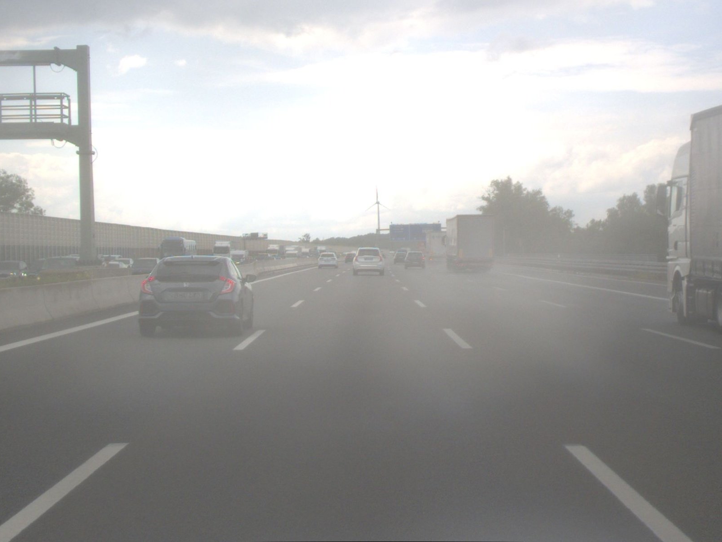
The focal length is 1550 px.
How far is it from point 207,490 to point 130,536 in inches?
65.7

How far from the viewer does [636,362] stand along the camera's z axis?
2027 centimetres

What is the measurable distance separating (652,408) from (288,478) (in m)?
5.54

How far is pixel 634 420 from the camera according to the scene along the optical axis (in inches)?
545

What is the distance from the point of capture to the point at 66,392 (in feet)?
54.1

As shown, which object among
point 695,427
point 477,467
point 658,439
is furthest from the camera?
point 695,427

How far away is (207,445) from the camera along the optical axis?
11981 mm

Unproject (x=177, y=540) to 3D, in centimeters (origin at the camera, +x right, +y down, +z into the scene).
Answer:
(-95, 138, 800)

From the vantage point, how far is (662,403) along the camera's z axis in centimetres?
1522

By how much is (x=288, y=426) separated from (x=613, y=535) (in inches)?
211

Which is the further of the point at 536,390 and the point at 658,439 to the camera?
the point at 536,390

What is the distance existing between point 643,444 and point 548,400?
11.8 ft

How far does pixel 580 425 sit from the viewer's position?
13.3 meters

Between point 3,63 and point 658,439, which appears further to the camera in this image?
point 3,63

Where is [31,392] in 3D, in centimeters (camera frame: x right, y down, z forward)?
(-349, 128, 1643)

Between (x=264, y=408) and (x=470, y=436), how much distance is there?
2867 millimetres

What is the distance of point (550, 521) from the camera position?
28.1 ft

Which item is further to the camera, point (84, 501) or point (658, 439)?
point (658, 439)

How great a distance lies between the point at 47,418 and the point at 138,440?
1996 mm

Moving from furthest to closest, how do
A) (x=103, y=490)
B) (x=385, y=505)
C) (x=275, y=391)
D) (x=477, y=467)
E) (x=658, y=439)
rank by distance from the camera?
(x=275, y=391) > (x=658, y=439) > (x=477, y=467) > (x=103, y=490) > (x=385, y=505)

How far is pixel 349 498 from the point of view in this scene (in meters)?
9.23

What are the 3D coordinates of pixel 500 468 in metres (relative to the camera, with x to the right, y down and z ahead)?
(0.97, 1.35, 10.68)

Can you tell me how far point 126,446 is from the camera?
11.9m
